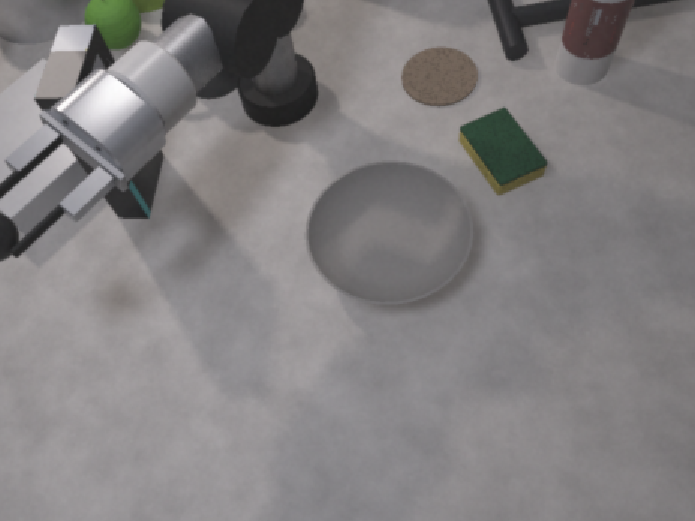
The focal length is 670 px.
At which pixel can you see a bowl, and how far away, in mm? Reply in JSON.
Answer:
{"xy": [388, 232], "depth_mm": 719}

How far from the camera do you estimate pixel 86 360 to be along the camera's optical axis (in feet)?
2.226

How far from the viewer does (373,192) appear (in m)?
0.735

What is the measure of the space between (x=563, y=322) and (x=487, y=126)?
0.762 ft

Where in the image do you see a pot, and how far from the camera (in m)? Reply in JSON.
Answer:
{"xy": [18, 2], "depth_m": 0.851}

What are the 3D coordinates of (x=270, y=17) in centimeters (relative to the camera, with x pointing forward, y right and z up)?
(59.7, -6.9, 21.4)

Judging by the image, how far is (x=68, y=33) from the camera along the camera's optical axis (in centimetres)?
62.1

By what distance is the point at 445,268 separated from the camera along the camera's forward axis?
678 millimetres

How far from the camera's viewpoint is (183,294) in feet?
2.320

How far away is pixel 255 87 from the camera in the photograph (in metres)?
0.786

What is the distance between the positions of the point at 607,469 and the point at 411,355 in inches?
7.83

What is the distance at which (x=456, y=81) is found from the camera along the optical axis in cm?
81.1

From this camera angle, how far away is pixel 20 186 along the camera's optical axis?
0.739m

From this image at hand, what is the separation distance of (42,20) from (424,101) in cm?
52.1

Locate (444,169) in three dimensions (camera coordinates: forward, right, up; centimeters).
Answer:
(75.7, 10.7, 10.0)
